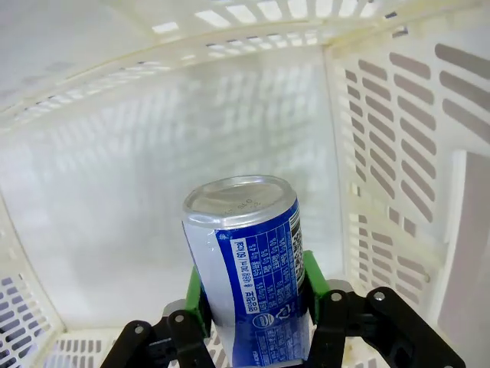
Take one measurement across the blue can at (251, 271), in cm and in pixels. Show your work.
Real size ≈ 4.5 cm
Edges: (198, 277), (303, 267)
Apparent size = √((303 − 198)² + (277 − 267)²) = 105 px
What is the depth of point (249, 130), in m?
0.208
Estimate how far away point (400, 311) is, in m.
0.084
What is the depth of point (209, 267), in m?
0.108
